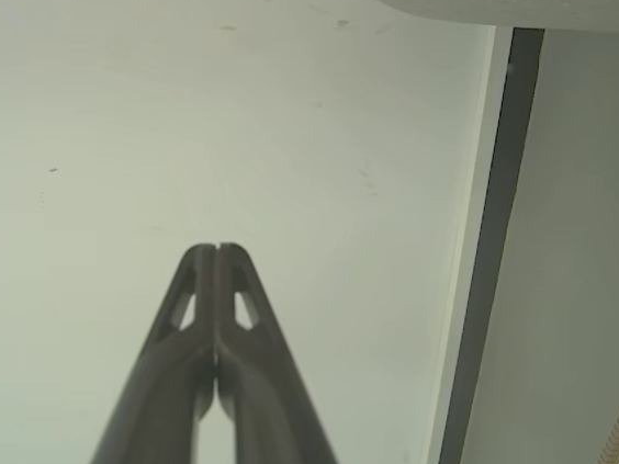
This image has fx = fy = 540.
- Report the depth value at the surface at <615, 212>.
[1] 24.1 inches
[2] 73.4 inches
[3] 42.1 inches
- [1] 24.1 inches
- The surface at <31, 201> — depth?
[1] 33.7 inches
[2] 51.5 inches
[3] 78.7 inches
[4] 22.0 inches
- [4] 22.0 inches
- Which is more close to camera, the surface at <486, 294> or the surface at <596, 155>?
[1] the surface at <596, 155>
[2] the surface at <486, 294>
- [1] the surface at <596, 155>
